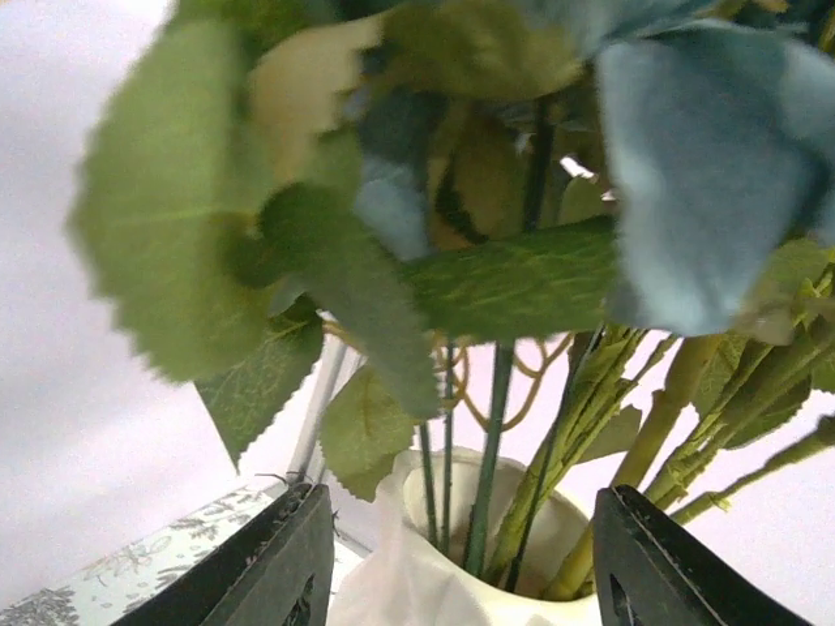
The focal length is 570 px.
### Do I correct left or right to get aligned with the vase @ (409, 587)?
Left, judging by the image.

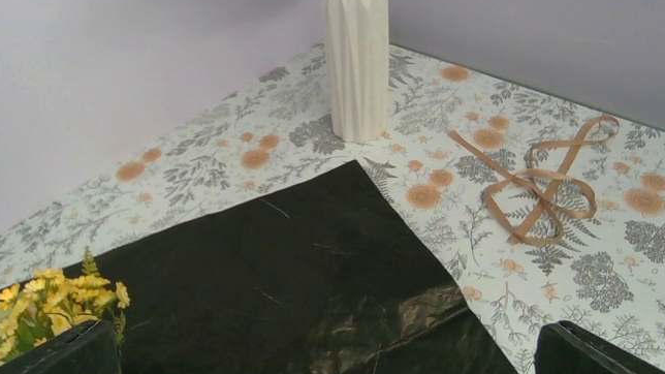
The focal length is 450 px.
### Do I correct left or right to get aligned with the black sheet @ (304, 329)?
Left, judging by the image.

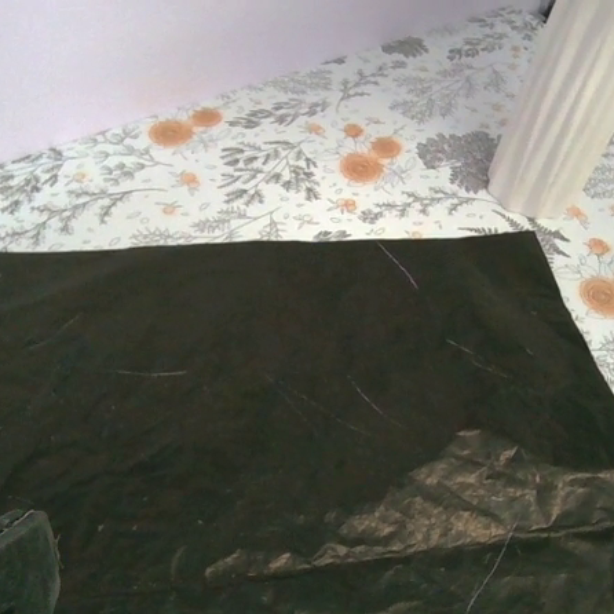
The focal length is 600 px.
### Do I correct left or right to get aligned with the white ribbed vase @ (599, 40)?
Right, judging by the image.

